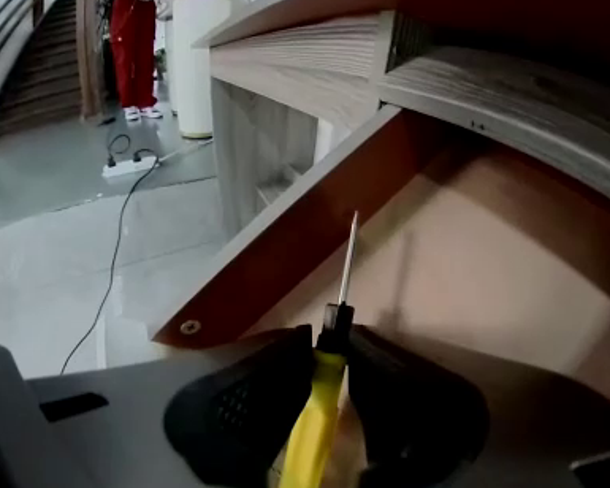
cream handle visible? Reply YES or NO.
NO
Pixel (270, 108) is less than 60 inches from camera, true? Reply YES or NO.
YES
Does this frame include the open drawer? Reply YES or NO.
YES
